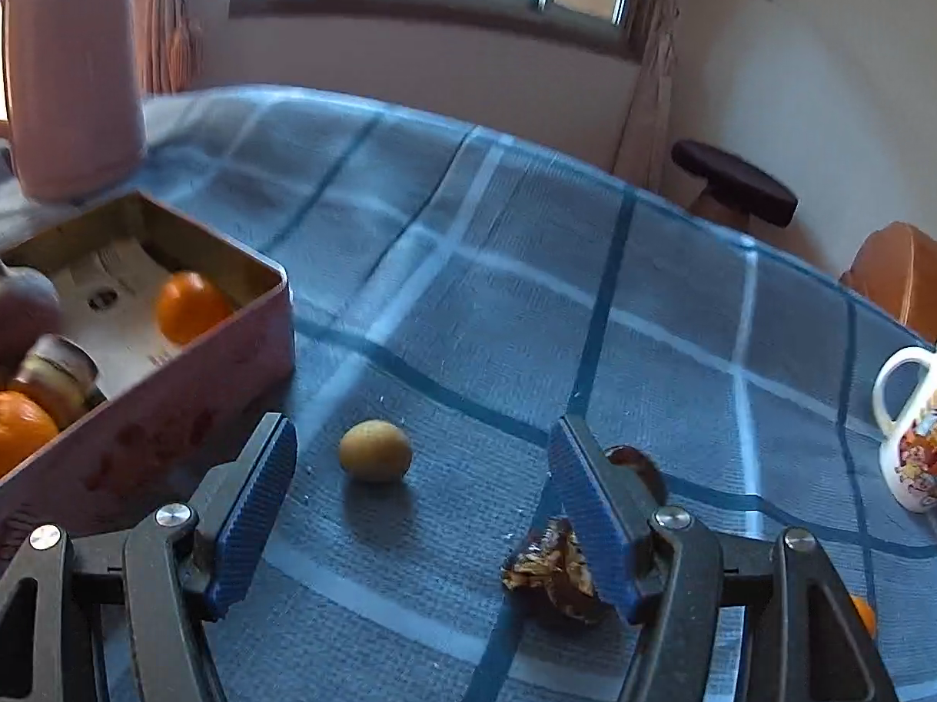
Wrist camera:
If a tool must reach the dark split fruit @ column 557, row 571 from the side not facing the small yellow-green fruit @ column 377, row 451, is that left or right, from the camera's view? -> Right
Starting at the small yellow-green fruit @ column 377, row 451 in the picture, which direction, right or left, leads horizontally to the dark split fruit @ column 557, row 571? -> Right
Rotating the picture 90 degrees counterclockwise, which would sit farther right, the small yellow-green fruit @ column 377, row 451 or the dark split fruit @ column 557, row 571? -> The dark split fruit
